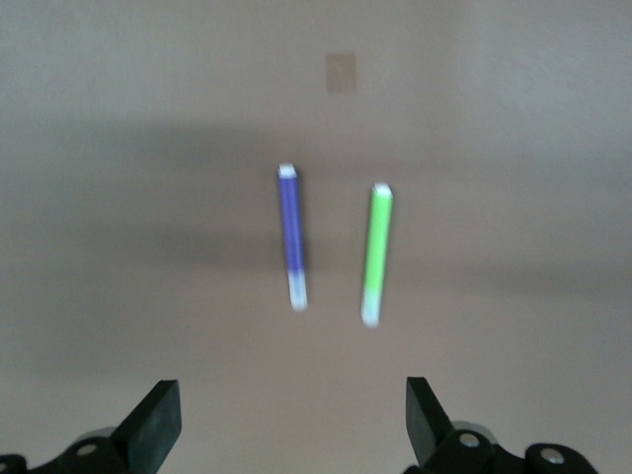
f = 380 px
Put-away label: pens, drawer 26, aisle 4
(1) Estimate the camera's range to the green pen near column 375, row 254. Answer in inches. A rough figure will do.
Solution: 14
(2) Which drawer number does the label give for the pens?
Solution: Drawer 26
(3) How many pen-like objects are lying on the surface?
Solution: Two pen-like objects
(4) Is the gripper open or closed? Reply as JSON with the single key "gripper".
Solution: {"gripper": "open"}
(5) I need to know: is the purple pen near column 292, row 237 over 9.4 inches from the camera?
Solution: yes
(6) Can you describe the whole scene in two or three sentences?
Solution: A blue-purple pen and a bright green pen, both with pale ends, lie side by side on a plain beige-grey surface. Soft shadows cross the surface, and a small brownish square mark is visible above the pens. The black fingers of a gripper reach in from the bottom corners.
